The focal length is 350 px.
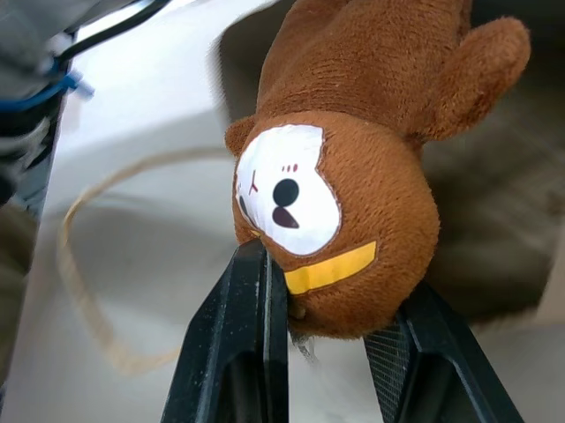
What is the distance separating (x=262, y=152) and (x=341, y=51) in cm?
3.3

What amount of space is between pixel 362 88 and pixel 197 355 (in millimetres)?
67

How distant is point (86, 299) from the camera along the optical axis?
22.8cm

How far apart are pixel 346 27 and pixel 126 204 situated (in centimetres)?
23.5

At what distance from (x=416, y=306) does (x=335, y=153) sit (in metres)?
0.033

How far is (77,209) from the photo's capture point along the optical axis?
288 mm

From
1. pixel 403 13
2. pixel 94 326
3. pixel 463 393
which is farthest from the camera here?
pixel 94 326

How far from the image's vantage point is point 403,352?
61mm

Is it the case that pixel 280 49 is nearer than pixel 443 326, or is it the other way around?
pixel 443 326

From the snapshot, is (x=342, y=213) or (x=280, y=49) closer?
(x=342, y=213)

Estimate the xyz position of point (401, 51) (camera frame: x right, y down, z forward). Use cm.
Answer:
(2.9, -3.8, 8.2)

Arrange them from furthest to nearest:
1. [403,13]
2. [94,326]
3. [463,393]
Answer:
[94,326] → [403,13] → [463,393]

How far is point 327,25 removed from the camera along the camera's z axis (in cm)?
9.6

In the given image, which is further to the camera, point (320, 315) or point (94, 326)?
point (94, 326)

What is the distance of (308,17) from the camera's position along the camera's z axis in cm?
10.8

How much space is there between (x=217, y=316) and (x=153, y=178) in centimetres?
24.4

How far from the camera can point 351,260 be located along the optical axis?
0.062 metres

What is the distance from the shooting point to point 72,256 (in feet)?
0.837

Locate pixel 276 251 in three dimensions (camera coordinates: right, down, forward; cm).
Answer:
(0.0, 0.8, 7.3)

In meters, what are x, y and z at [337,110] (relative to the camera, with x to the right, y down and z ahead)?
(0.014, -0.023, 0.080)

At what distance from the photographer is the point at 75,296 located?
232 millimetres

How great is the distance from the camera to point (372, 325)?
0.065 m
